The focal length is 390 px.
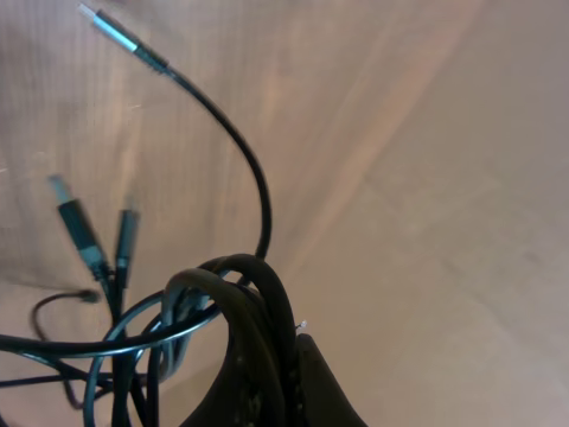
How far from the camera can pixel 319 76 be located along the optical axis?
13.33 inches

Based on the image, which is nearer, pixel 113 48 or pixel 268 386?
pixel 268 386

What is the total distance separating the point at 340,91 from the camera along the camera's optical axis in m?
0.38

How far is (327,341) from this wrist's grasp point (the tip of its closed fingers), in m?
0.77

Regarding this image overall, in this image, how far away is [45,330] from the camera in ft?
1.32

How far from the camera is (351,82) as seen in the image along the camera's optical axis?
37.6 centimetres

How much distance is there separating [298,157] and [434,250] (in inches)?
10.42

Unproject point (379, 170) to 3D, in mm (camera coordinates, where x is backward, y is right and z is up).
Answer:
(-580, 143, 65)

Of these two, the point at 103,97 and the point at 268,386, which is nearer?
the point at 268,386

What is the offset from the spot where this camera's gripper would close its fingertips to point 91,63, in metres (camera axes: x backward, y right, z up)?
(-0.116, -0.105, 0.117)

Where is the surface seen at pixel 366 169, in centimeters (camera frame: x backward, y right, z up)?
(-57.7, 12.3, 6.7)

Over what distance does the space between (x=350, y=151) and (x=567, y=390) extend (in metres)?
0.40

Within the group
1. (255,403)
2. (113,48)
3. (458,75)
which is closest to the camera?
(255,403)

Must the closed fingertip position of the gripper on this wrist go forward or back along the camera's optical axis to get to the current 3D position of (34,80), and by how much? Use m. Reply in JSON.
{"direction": "forward", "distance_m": 0.105}

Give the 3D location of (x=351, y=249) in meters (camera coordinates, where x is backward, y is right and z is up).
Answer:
(-0.683, 0.119, -0.064)

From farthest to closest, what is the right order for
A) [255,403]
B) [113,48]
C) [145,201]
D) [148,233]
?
[148,233], [145,201], [113,48], [255,403]

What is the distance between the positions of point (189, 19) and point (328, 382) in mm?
222

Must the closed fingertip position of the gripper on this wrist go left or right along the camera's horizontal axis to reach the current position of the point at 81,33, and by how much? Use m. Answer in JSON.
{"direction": "left", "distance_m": 0.103}

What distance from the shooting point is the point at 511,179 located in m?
0.45

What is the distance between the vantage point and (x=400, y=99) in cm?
46.5

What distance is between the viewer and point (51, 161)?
24.6 centimetres

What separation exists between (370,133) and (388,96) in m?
0.06

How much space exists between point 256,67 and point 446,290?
437 mm

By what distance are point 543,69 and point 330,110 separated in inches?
8.71

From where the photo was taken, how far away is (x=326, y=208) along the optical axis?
0.61m

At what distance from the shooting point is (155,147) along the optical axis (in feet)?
0.95
